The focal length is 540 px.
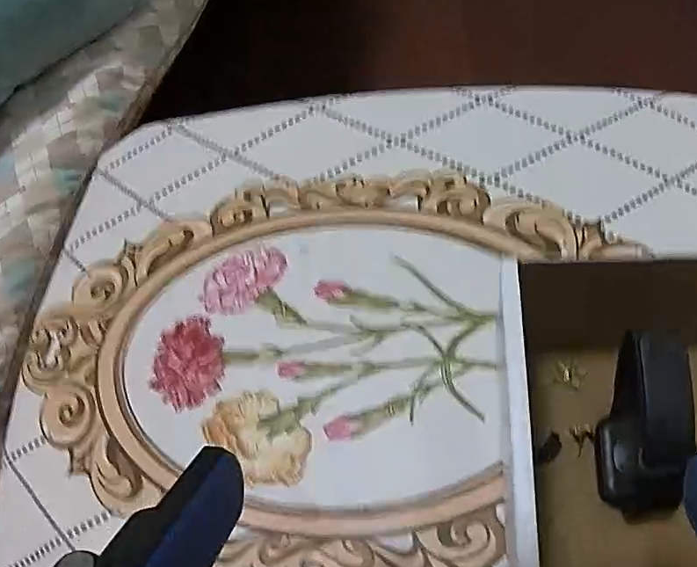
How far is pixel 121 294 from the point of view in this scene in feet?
0.954

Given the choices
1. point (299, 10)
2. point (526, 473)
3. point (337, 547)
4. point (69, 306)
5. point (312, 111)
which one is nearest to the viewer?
point (526, 473)

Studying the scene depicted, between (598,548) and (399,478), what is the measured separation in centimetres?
8.5

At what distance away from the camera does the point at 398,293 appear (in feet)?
0.837

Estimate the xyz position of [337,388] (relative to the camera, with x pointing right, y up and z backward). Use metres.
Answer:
(-0.006, -0.046, -0.236)

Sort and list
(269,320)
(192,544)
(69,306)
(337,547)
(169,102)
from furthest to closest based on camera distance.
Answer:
(169,102)
(69,306)
(269,320)
(337,547)
(192,544)

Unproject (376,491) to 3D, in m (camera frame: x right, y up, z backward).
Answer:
(0.009, -0.085, -0.209)

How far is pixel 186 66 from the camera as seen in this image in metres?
1.191

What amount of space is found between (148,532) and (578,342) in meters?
0.187

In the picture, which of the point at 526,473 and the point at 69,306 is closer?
the point at 526,473

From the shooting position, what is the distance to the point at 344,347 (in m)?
0.246

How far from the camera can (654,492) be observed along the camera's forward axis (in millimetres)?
155

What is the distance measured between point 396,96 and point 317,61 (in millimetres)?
850

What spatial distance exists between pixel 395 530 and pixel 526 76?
97.1cm

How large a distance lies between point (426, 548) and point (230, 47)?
4.071 ft

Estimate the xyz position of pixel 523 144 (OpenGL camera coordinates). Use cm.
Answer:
(9.7, 8.0, -28.9)

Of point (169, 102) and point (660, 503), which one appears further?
point (169, 102)

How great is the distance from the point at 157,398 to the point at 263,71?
100.6 centimetres

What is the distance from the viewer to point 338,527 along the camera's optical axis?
204 mm

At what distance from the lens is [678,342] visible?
0.158 m

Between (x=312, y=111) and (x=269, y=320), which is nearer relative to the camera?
(x=269, y=320)

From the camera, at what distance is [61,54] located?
1.347ft

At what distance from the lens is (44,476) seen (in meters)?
0.241
